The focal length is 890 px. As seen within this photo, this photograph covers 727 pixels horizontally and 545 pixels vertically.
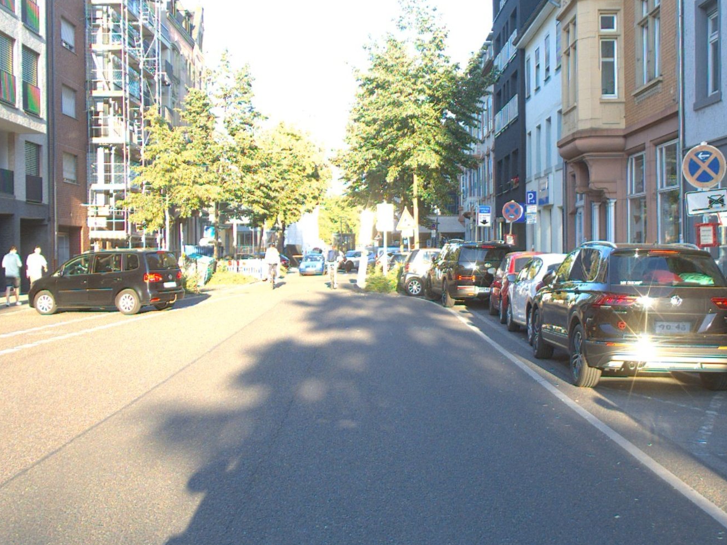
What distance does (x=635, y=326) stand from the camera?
968 centimetres

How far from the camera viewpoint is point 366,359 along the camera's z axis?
13.1 meters

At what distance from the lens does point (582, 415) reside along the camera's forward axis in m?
8.70

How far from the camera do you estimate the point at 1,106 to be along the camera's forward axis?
29.5m

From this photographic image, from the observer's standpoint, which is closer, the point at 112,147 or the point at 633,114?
the point at 633,114

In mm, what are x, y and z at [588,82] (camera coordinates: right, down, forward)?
(6174, -4988, 24285)

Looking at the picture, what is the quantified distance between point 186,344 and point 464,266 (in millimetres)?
9557

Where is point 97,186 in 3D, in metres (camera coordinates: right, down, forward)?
(-12.25, -3.79, 41.32)

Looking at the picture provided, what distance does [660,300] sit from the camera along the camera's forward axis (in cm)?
962

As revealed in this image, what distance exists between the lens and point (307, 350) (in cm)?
1423

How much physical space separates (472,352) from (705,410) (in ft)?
17.1

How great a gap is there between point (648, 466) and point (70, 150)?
36.3m

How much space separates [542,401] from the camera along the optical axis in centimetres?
945

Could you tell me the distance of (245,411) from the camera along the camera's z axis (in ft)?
28.9

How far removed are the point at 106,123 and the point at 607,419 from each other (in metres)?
42.5

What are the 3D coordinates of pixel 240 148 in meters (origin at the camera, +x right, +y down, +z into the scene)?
(-5.93, -5.68, 42.93)

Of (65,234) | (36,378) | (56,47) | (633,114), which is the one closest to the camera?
(36,378)

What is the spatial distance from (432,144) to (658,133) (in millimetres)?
13642

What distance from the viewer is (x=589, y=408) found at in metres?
9.04

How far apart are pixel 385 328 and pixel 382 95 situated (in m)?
19.0

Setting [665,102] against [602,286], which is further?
[665,102]

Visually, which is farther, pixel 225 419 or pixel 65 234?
pixel 65 234

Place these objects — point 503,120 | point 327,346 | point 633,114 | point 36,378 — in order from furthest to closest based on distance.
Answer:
point 503,120
point 633,114
point 327,346
point 36,378
